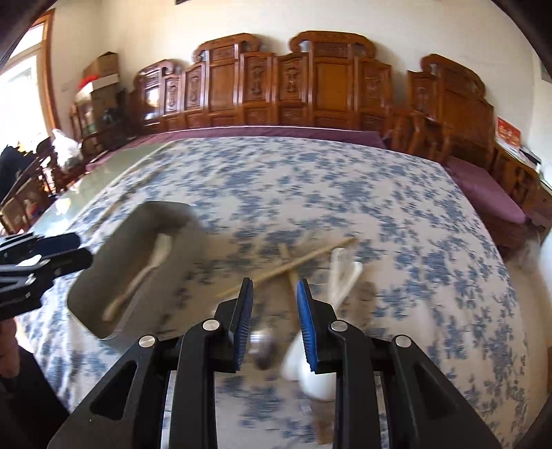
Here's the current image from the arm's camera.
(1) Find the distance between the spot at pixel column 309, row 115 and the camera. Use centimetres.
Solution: Depth: 110.6 centimetres.
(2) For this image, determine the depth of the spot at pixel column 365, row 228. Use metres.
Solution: The camera is 0.301 metres from the spot at pixel column 365, row 228.
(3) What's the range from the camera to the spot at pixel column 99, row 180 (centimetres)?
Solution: Looks like 54.3 centimetres.
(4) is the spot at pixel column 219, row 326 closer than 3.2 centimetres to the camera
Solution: no
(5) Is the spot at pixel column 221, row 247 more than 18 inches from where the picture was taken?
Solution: no
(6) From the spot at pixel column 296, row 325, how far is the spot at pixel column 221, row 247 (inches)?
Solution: Somewhere around 5.8 inches.
